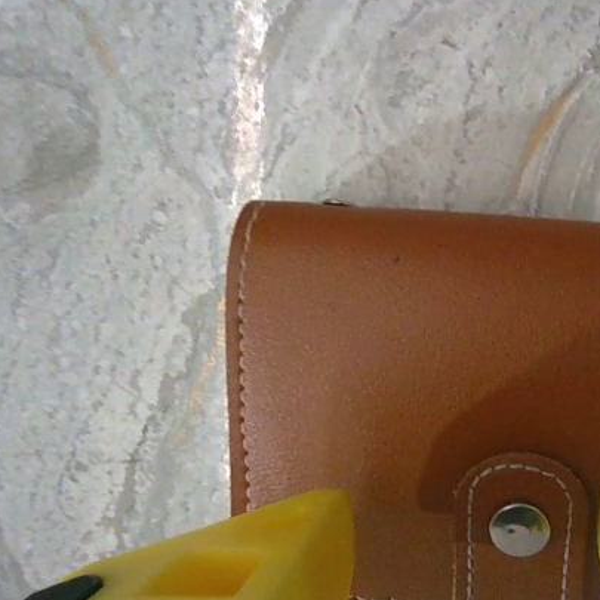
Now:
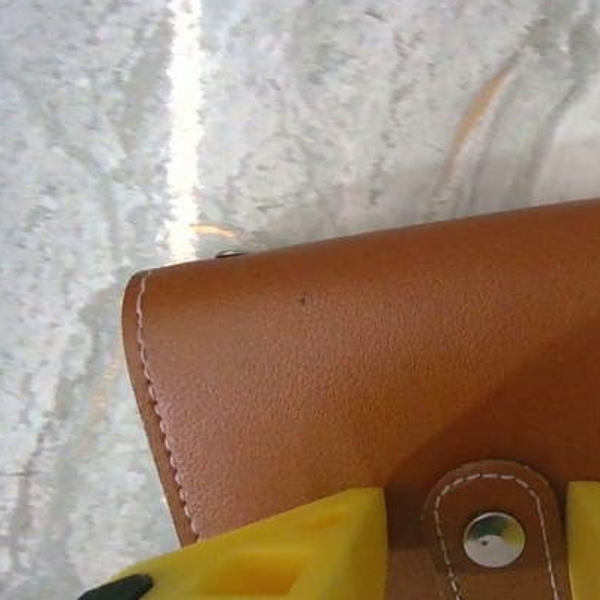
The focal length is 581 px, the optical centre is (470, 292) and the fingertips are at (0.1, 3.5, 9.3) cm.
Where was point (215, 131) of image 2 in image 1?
[304, 151]
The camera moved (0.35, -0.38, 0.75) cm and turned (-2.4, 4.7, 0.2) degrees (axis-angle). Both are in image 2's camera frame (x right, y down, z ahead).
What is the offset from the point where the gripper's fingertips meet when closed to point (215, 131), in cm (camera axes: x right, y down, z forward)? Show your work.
Match in image 1: (304, 151)
Lens distortion: small
With the camera's turn undone = (304, 151) rotated by (2.4, -4.7, -0.2) degrees = (248, 121)
Parallax in x = 248 - 215 = 33 px
Pixels from centre = 248 - 470 = -222 px
Depth = (focal length · move right - pixels from centre · move ahead) / parallax = (581 · 0.35 - (-222) · 0.75) / 33 = (203.35 - (-166.5)) / 33 = 369.85 / 33 = 11.2 cm
Right of the camera = (x - centre x) · depth / focal length = (215 - 470) · 11.2 / 581 = -4.9 cm
Down from the camera = (y - centre y) · depth / focal length = (131 - 292) · 11.2 / 581 = -3.1 cm
From the fingertips = (right, down, depth) - fingertips = (-4.9, -3.1, 11.2) - (0.1, 3.5, 9.3) = (-5.0, -6.6, 1.9) cm
Between the fingers? no
